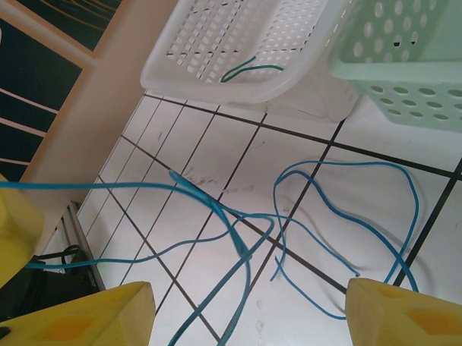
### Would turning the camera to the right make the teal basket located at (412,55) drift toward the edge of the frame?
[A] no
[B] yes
[A] no

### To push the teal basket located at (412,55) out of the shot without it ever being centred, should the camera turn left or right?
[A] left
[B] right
[A] left

